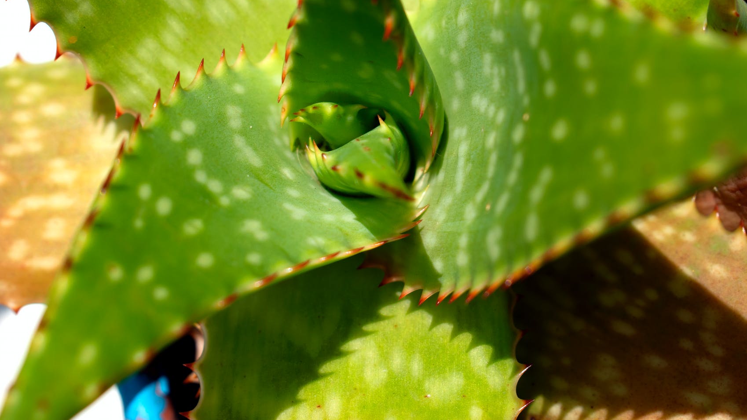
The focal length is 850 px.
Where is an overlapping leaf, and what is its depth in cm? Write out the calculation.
Location: (186, 236)
Edge pixels: (5, 412), (289, 147)
Apparent size = sqrt((289 - 5)^2 + (412 - 147)^2) = 388 px
Real size: about 8.6 cm
Depth = focal length * real size / apparent size = 850 * 8.6 / 388 = 18.8 cm
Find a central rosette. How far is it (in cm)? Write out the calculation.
Location: (354, 148)
Edge pixels: (294, 115), (412, 196)
Apparent size = sqrt((412 - 294)^2 + (196 - 115)^2) = 143 px
Real size: about 3.9 cm
Depth = focal length * real size / apparent size = 850 * 3.9 / 143 = 23.2 cm
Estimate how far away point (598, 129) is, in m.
0.147
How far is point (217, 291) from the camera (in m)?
0.178
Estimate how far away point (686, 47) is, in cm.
13.2
